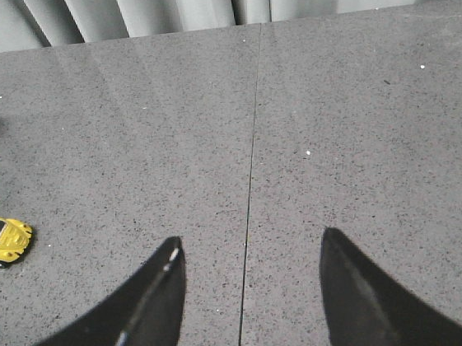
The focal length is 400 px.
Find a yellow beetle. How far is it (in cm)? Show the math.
Pixel: (9, 235)
Opposite edges: (10, 219), (10, 262)
Size in pixels = 262 − 219 = 43 px
True size ≈ 4.3 cm
Depth = focal length × true size ÷ size in pixels = 400 × 4.3 ÷ 43 = 40.0 cm
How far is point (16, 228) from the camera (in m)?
0.410
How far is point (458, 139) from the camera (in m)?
0.429
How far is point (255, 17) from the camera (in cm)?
66.1
